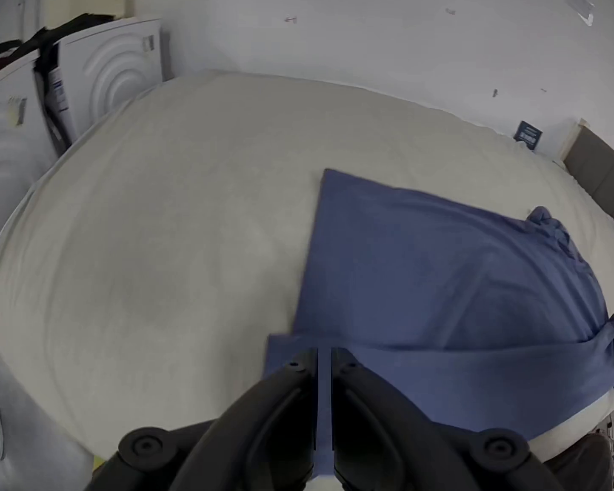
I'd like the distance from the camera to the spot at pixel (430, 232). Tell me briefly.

30.6 cm from the camera.

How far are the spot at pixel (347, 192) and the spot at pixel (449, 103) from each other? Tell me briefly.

98.5 cm or so.

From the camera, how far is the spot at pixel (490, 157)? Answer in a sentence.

The spot at pixel (490, 157) sits about 54.5 cm away.

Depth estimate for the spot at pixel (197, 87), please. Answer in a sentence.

The depth is 65.6 cm.

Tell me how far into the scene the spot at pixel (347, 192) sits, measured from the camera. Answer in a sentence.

That's 34.3 cm.

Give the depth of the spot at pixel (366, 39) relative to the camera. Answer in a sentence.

The camera is 75.0 cm from the spot at pixel (366, 39).

